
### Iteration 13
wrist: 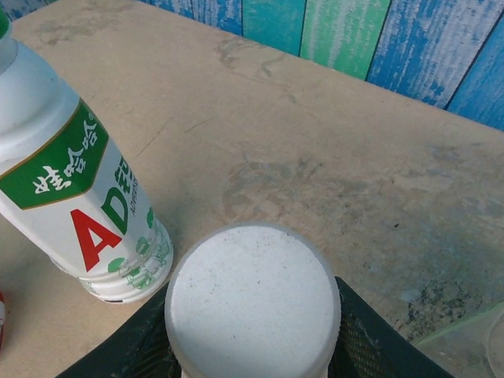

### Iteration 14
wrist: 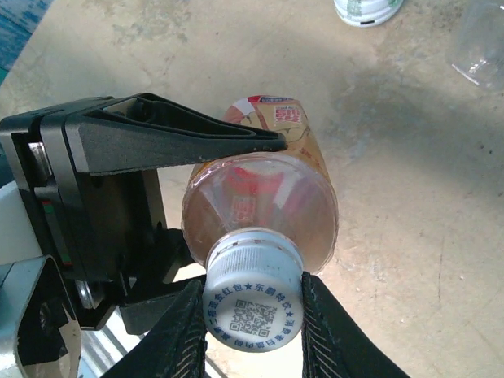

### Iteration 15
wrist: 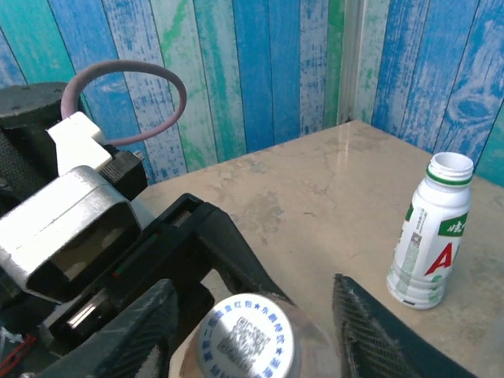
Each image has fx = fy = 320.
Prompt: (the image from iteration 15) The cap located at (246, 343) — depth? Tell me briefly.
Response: 90 millimeters from the camera.

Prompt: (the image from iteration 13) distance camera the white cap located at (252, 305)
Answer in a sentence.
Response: Its depth is about 69 millimeters.

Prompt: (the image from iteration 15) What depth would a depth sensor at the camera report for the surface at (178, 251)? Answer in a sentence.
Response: Its depth is about 162 millimeters.

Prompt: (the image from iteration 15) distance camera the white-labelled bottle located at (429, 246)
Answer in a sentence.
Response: I'd estimate 336 millimeters.

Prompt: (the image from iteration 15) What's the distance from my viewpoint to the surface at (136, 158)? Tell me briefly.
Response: 130 millimeters, roughly.

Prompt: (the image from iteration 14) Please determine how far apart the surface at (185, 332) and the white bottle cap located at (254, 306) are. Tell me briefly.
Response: About 22 millimeters, straight-line.

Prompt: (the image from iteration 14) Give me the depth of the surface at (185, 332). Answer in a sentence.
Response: It's 69 millimeters away.

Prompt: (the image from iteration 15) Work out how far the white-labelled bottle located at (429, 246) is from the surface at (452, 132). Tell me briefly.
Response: roughly 425 millimeters

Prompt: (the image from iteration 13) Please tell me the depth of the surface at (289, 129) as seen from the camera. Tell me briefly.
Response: Approximately 328 millimeters.

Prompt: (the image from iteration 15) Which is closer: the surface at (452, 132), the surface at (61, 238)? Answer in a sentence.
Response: The surface at (61, 238) is closer.

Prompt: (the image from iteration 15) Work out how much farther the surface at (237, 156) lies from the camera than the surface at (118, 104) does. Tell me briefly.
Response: Roughly 196 millimeters.

